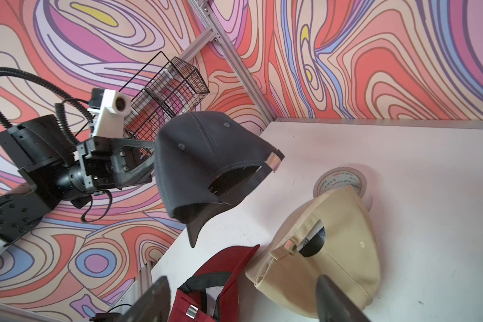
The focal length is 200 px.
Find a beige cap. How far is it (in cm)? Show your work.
Pixel: (284, 273)
Edge pixels: (266, 295), (373, 232)
Apparent size = sqrt((373 - 266)^2 + (295 - 232)^2) = 124 px
Physical size ≈ 18.1 cm
Distance from the camera = focal length * physical size / apparent size = 200 * 18.1 / 124 = 29.2 cm
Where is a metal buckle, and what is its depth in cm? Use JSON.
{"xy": [193, 310], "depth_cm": 39.9}
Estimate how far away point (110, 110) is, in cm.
30.1
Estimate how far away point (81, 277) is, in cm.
64.3
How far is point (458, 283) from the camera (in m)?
0.25
